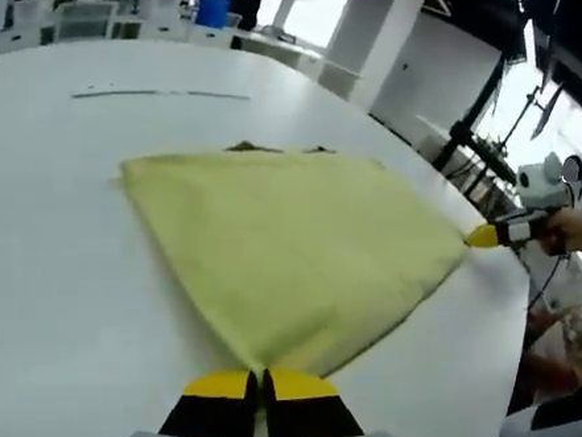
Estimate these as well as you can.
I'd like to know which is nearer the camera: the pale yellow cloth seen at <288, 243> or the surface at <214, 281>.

the surface at <214, 281>

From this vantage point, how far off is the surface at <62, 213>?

5.6 in

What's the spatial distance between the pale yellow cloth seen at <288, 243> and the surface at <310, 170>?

5.2 in

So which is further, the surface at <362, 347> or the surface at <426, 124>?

the surface at <426, 124>

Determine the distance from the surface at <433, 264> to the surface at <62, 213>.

12.8 in

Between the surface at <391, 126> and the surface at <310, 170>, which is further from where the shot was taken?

the surface at <391, 126>

